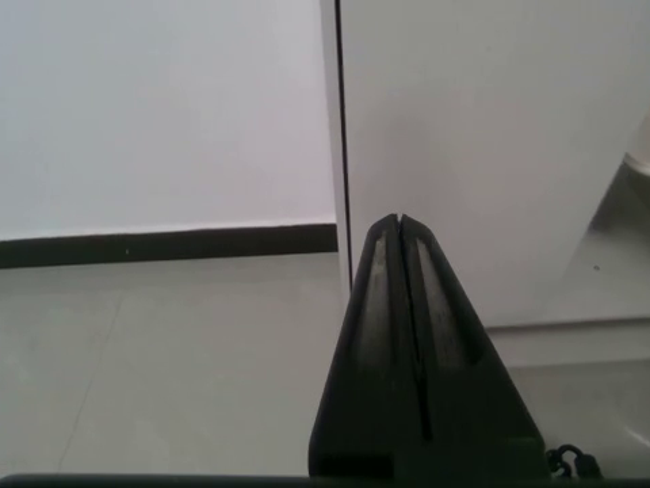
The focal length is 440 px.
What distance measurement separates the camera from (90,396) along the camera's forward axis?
22.86 inches

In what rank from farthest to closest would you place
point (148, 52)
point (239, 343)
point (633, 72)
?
1. point (239, 343)
2. point (148, 52)
3. point (633, 72)

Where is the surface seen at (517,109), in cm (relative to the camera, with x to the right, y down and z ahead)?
(12.4, -8.7, 27.6)

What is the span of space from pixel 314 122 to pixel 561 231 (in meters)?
0.309

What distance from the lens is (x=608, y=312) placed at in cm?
47.2

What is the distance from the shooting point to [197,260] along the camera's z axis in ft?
2.271

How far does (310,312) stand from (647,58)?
1.582ft

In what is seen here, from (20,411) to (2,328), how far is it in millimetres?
136

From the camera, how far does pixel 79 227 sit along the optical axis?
65.7 cm

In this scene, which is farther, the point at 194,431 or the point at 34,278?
the point at 34,278

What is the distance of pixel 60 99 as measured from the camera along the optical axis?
524mm

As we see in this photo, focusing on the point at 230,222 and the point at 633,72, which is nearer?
the point at 633,72

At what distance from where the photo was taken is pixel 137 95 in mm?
518

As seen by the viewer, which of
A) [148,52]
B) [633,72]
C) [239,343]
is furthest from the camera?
[239,343]

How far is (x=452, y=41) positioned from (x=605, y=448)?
1.698ft

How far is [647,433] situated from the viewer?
1.661 feet

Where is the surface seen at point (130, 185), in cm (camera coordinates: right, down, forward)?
(-25.7, -7.8, 60.6)

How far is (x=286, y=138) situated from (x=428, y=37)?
330 millimetres

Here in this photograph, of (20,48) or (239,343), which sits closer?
(20,48)

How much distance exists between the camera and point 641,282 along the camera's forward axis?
1.598 ft

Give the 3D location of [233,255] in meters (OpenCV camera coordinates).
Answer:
(-0.139, 0.017, 0.684)

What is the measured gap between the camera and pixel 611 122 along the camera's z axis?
0.924ft

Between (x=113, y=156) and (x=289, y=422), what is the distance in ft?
1.301
